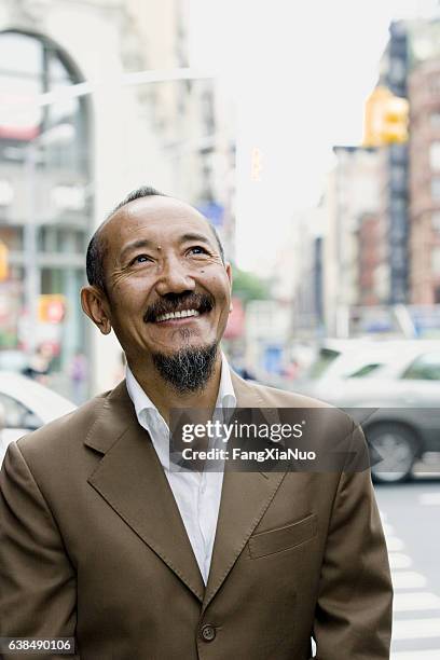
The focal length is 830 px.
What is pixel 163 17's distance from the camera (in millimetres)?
26469

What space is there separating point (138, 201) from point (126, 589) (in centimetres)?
72

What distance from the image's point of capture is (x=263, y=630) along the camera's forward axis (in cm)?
152

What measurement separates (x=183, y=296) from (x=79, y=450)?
0.36 metres

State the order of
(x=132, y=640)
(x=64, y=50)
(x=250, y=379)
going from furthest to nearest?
(x=64, y=50) > (x=250, y=379) > (x=132, y=640)

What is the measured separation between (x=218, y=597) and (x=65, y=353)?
67.5ft

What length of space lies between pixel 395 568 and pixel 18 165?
1838 cm

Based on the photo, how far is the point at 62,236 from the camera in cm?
2180

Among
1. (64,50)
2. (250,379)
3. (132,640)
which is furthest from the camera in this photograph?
(64,50)

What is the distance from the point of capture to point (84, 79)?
19.7 meters

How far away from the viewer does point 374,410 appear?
8664 mm

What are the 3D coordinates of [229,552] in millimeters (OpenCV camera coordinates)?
(16, 400, 1497)

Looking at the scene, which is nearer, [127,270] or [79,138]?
[127,270]

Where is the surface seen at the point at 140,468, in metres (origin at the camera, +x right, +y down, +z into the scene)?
(-0.15, 0.26, 1.56)

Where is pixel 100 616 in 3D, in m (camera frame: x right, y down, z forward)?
(-0.22, 0.52, 1.51)

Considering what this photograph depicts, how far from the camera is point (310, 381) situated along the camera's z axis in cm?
920

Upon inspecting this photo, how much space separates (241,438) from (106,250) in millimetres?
448

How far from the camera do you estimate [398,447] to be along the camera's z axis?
31.5 ft

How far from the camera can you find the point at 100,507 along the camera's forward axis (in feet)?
4.98

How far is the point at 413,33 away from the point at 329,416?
277 feet

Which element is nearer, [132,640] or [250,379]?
[132,640]

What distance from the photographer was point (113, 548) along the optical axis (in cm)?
149

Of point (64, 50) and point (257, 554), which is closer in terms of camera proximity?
point (257, 554)
